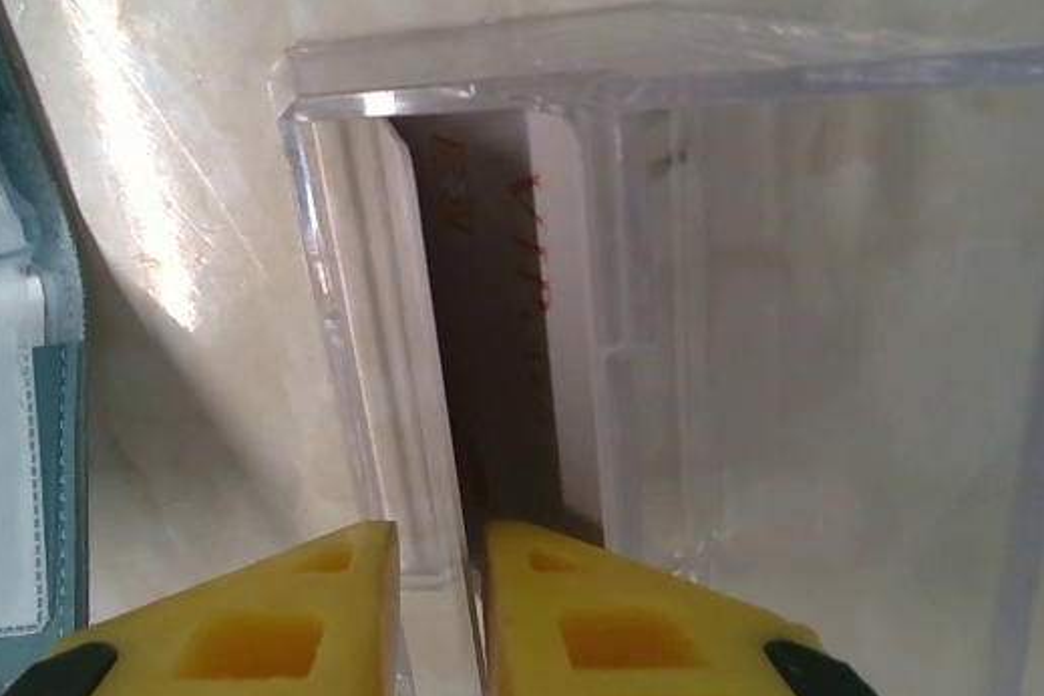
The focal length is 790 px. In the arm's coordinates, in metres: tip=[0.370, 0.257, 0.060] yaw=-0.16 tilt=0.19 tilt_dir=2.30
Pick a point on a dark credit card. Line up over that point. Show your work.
Dark credit card: at (487, 314)
Where the gripper would land: (480, 370)
Offset right in the image ≈ 0.003 m
Offset up in the image ≈ 0.022 m
Image right, in the arm's axes = (cos(yaw), sin(yaw)) = (cos(-0.16), sin(-0.16)) = (0.987, -0.159)
Image up, in the arm's axes = (-sin(yaw), cos(yaw)) = (0.159, 0.987)
Move = offset right × image right + offset up × image up = 0.003 × (0.987, -0.159) + 0.022 × (0.159, 0.987) = (0.006, 0.021) m
New position = tip + move = (0.370, 0.257) + (0.006, 0.021) = (0.376, 0.278) m
Length of the move = √(0.006² + 0.021²) = 0.022 m
Lined up before moving (within 0.02 m)? 0.022 ≥ 0.02, so no
